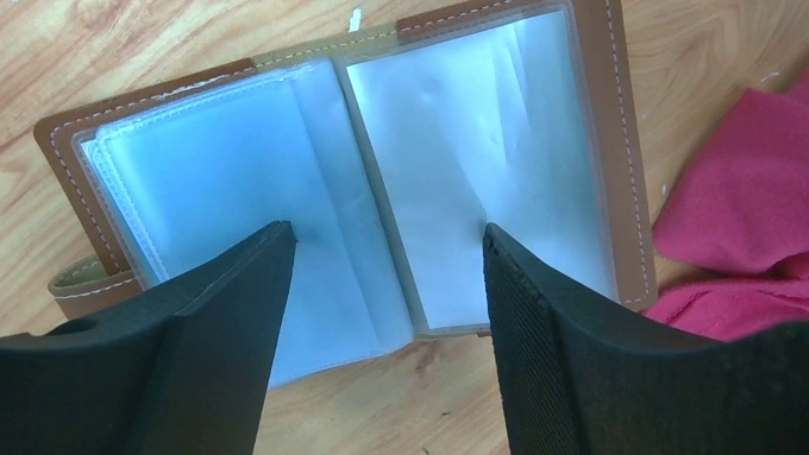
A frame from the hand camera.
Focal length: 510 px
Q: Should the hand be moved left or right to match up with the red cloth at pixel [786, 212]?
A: Right
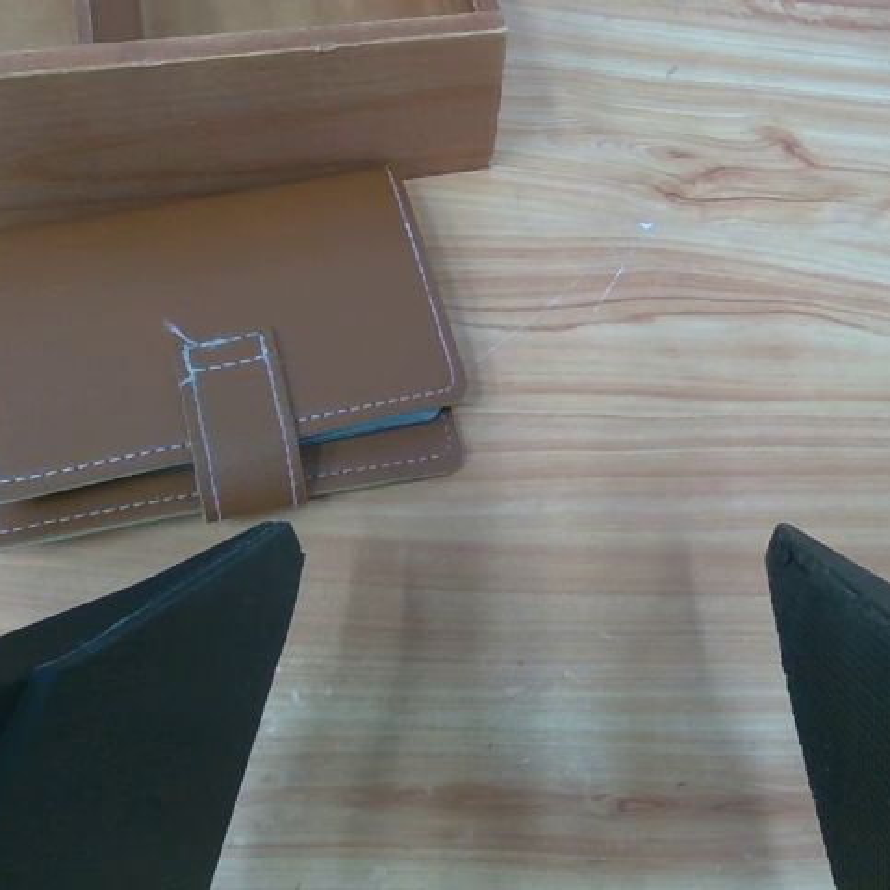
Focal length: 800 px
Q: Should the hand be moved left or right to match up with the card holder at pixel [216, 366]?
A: Left
